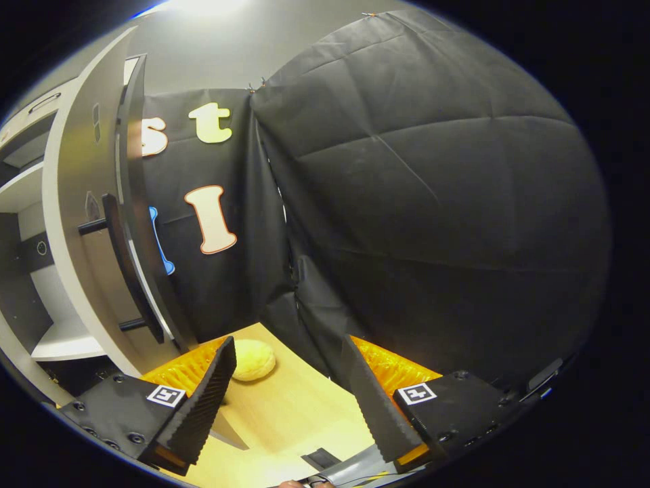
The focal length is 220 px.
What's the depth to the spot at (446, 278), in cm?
about 48.4 cm
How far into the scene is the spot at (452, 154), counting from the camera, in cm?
about 38.0 cm
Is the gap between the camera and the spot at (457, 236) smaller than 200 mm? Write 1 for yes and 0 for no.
0
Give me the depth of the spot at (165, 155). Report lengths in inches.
about 24.5 in
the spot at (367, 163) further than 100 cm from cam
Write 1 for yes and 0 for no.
0
